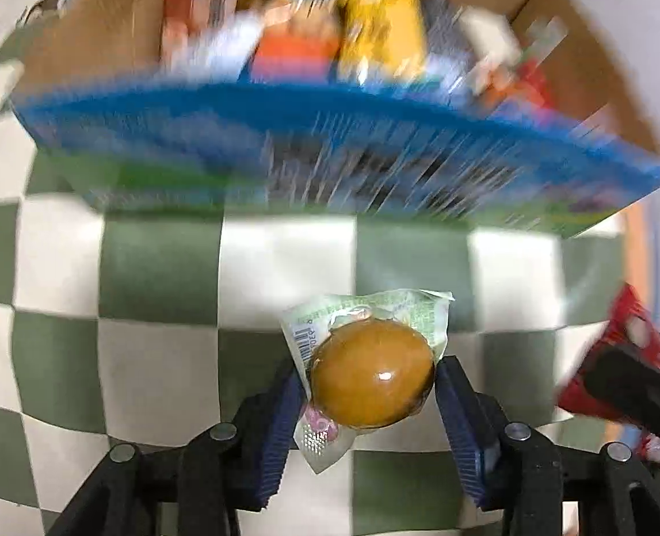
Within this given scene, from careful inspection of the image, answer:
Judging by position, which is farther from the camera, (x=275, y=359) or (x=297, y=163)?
(x=275, y=359)

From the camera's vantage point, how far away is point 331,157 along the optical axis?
15.8 cm

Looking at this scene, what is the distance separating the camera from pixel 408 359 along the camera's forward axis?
0.104 meters

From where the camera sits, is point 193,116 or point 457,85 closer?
point 193,116

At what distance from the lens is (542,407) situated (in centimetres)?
21.1

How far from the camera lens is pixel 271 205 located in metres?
0.203

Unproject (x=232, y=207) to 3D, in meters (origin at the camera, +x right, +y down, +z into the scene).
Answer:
(-0.059, -0.036, 0.206)

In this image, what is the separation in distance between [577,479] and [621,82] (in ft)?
0.764

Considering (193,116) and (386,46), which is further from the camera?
(386,46)

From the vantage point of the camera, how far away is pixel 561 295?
23.0 cm

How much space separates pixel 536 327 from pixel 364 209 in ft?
0.492

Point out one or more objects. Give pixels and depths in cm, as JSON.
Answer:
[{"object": "orange-brown egg-shaped snack", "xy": [371, 380], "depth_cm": 10.2}]

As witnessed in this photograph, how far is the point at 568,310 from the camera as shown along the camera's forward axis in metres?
0.229

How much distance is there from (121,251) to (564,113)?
0.320 m

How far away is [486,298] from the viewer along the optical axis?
0.220 meters

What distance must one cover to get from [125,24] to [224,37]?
0.078m

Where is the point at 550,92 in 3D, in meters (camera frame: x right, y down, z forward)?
(0.168, -0.138, 0.213)

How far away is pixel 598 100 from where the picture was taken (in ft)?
0.552
